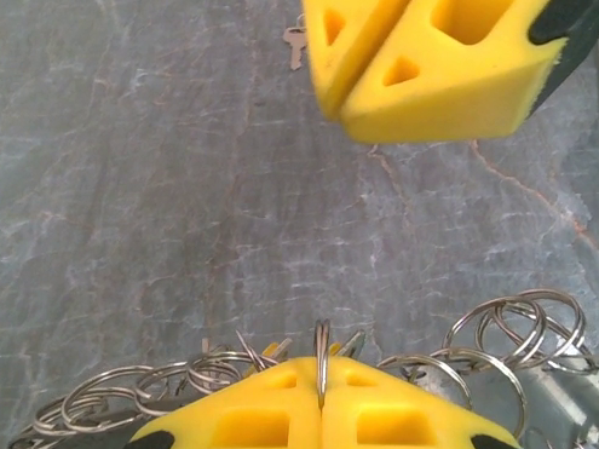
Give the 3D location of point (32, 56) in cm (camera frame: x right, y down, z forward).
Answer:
(-22.0, -13.8, 38.9)

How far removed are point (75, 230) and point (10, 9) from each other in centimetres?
27.8

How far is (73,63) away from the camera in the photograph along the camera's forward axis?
381 millimetres

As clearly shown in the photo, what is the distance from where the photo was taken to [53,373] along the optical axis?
243mm

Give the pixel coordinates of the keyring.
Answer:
(495,338)

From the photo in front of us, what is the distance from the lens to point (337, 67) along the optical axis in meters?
0.087

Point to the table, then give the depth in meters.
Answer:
(91, 178), 0.312 meters

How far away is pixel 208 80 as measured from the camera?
1.174 feet

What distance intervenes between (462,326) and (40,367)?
21.1 cm

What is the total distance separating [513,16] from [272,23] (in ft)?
1.150

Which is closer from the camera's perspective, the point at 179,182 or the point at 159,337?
the point at 159,337

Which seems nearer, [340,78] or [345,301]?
[340,78]

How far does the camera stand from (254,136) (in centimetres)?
32.3

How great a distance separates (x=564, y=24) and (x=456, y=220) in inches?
8.34

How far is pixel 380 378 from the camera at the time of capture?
3.21 inches

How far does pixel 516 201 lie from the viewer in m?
0.279

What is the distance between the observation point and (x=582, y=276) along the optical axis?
0.250 metres

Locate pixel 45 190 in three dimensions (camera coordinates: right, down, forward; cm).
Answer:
(-16.3, -2.2, 30.9)

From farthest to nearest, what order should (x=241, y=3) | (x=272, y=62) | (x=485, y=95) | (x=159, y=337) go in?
(x=241, y=3), (x=272, y=62), (x=159, y=337), (x=485, y=95)
